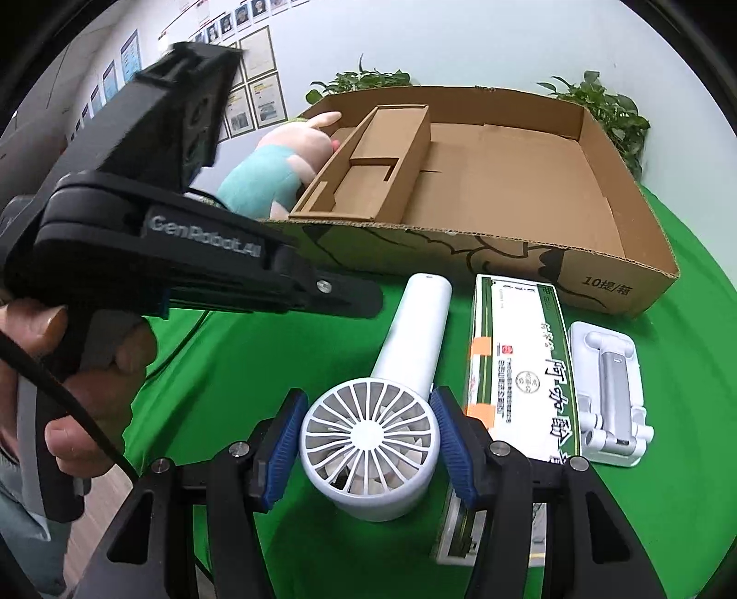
**Question:** If you stretched a string from the spot at pixel column 364, row 562 straight to the spot at pixel column 347, row 455, how long would it be in inches? Round it. Say it as you would aloud.
**Answer:** Three inches.

**Question:** Are the camera and the spot at pixel column 361, row 310 separated by more than 3 inches? Return a boolean.
**Answer:** True

**Question:** quick check: the spot at pixel column 265, row 88 or the spot at pixel column 364, row 562 closer to cam?
**Answer:** The spot at pixel column 364, row 562.

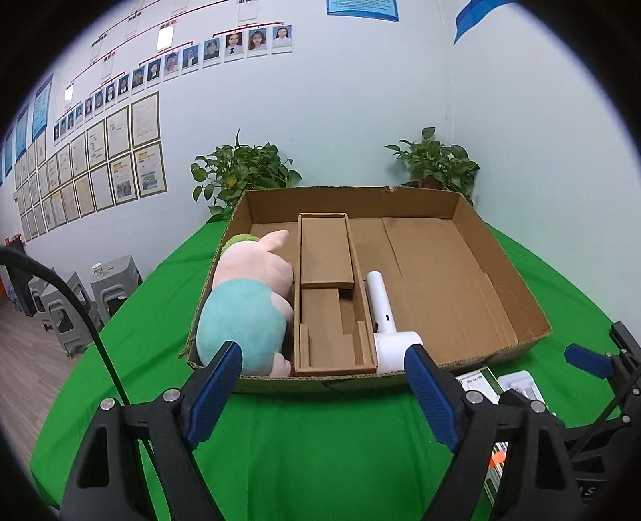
**Question:** If you stretched a string from the spot at pixel column 323, row 320 straight to the spot at pixel column 516, row 213, how long would it be in inches? Round it. Say it as you would aloud.
**Answer:** Thirty-five inches.

**Question:** Are the camera and the spot at pixel column 521, row 197 separated by more than 50 inches? Return a boolean.
**Answer:** False

**Question:** quick check: the spot at pixel column 236, row 255 or the spot at pixel column 226, row 370 closer to cam?
**Answer:** The spot at pixel column 226, row 370.

